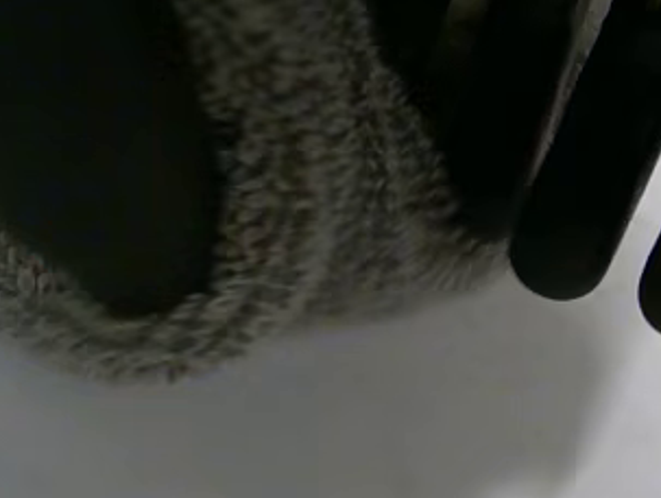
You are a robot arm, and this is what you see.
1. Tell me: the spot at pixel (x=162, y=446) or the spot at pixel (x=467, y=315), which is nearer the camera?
spot at pixel (x=162, y=446)
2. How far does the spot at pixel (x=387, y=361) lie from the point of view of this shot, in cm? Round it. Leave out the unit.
14
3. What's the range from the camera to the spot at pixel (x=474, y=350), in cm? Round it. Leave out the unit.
15
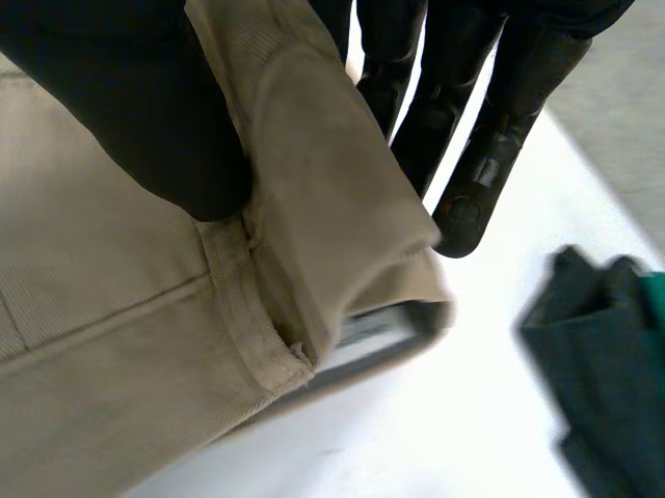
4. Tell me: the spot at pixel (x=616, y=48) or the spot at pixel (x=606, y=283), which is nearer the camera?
spot at pixel (x=606, y=283)
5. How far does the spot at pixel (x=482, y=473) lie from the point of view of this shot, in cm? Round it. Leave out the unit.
20
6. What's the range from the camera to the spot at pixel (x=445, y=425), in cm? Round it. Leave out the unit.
20
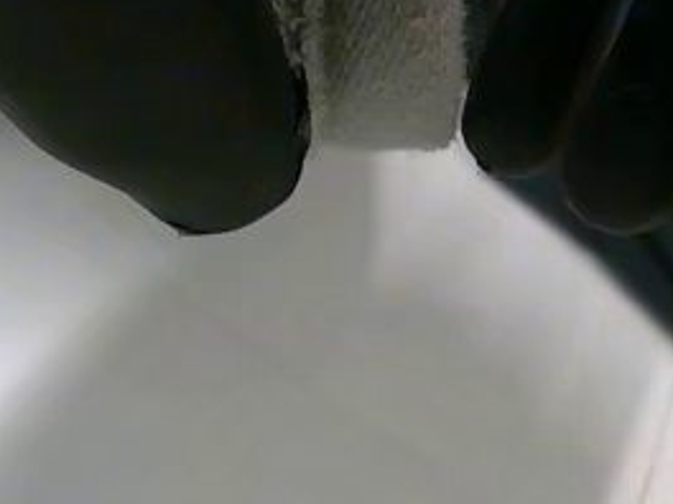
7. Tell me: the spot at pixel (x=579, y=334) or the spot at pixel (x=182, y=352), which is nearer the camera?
spot at pixel (x=182, y=352)
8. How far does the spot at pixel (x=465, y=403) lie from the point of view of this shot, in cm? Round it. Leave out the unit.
21
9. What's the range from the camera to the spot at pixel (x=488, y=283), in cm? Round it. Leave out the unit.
23
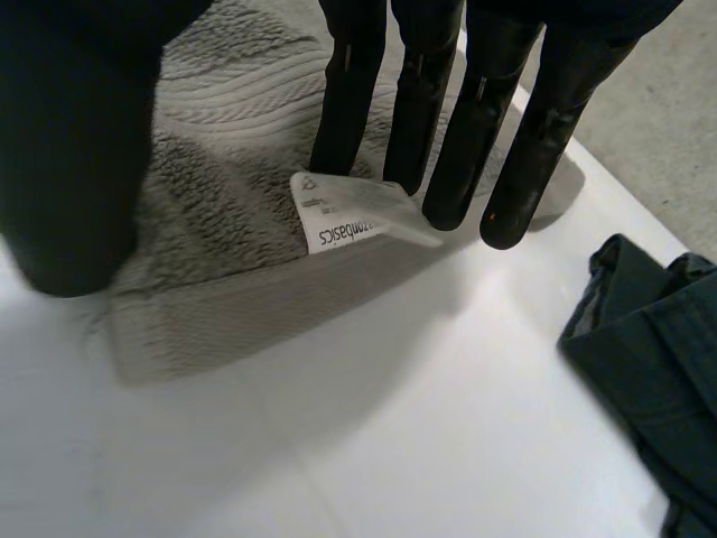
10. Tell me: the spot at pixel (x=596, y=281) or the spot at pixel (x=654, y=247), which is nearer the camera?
spot at pixel (x=596, y=281)
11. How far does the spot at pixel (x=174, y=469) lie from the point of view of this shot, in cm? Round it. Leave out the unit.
8
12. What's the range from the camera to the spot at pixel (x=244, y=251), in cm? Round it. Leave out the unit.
12
